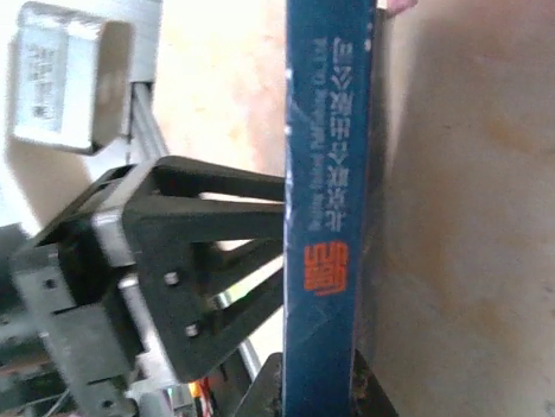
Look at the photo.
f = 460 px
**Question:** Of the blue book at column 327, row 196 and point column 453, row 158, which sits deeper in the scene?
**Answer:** point column 453, row 158

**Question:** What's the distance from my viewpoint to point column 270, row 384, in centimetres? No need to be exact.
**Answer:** about 8 cm

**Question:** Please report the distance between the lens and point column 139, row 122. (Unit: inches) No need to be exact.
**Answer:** about 21 in

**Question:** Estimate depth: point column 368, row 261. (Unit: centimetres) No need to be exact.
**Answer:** about 19 cm

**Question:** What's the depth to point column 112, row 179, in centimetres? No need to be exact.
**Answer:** about 21 cm

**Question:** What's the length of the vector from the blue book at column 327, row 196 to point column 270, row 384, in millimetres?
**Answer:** about 37 mm

